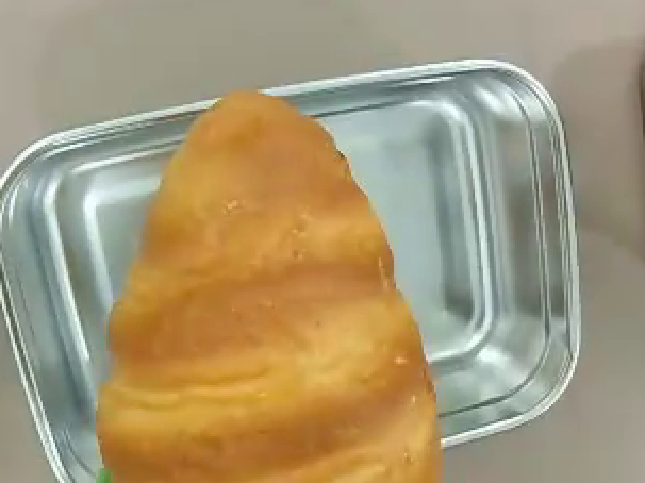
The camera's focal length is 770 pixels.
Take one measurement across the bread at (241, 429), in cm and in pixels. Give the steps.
Actual size ~ 5.2 cm
Endpoints: (98, 429), (437, 429)
Apparent size = 437 - 98 = 339 px
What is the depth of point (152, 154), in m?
0.260
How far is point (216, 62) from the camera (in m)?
0.269
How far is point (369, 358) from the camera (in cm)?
10.8
